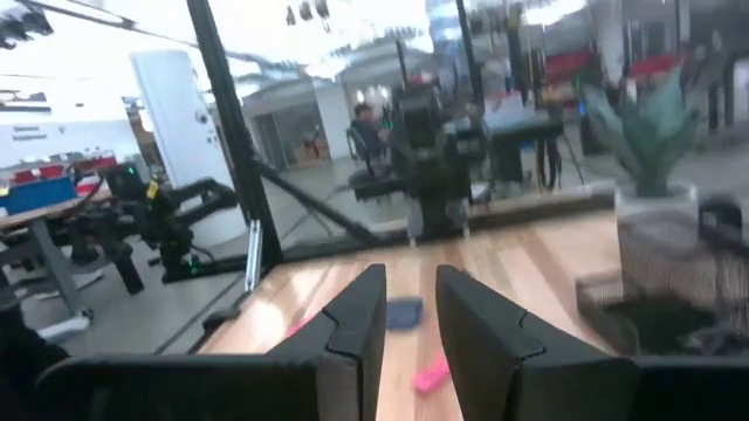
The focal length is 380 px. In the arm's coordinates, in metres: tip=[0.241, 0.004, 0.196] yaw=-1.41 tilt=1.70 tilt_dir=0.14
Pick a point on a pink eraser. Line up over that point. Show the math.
Pink eraser: pixel (435, 374)
Where the gripper would land: below the picture
Gap right in the picture ≈ 0.015 m
Gap up in the picture ≈ 0.230 m
Picture right, in the arm's axes = (cos(yaw), sin(yaw)) = (cos(-1.41), sin(-1.41)) = (0.160, -0.987)
Picture up, in the arm's axes = (-sin(yaw), cos(yaw)) = (0.987, 0.160)
Move = gap right × picture right + gap up × picture up = 0.015 × (0.160, -0.987) + 0.230 × (0.987, 0.160) = (0.229, 0.022) m
Goal = tip + move = (0.241, 0.004) + (0.229, 0.022) = (0.470, 0.026) m
Length of the move = √(0.229² + 0.022²) = 0.230 m
Lined up before the move (within 0.02 m)? 0.230 ≥ 0.02, so no
